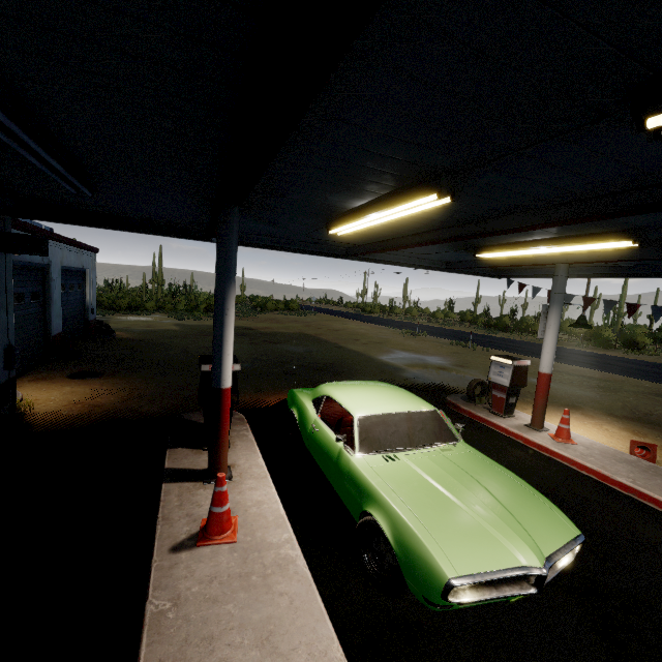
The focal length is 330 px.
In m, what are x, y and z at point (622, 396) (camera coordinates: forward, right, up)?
(11.68, 10.27, -2.32)

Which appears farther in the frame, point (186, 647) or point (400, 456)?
point (400, 456)

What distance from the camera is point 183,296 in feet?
224

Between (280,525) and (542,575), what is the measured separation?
2693mm

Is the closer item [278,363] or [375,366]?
[278,363]

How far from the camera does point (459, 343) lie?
22250 millimetres

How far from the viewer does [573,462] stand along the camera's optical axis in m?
6.50

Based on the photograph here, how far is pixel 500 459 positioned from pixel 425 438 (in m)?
3.01

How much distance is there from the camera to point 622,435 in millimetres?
8234

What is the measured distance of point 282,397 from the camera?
30.5ft

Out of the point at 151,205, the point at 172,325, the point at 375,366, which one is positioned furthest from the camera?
the point at 172,325

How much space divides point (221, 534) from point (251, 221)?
5.33 m

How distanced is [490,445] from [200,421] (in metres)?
6.24

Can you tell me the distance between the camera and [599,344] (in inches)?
1035

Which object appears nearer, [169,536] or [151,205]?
[169,536]

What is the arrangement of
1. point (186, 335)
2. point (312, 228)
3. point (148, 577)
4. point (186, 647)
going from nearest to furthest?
point (186, 647) → point (148, 577) → point (312, 228) → point (186, 335)

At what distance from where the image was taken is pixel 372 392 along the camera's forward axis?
5.36 metres

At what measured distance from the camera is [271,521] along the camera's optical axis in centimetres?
405

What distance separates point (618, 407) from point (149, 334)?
70.0 ft

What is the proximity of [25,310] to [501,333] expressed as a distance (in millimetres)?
36247

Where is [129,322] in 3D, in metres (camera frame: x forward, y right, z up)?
(25.47, -15.48, 0.68)

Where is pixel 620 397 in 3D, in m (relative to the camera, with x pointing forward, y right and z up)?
(11.54, 10.08, -2.33)

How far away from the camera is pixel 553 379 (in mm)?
14000
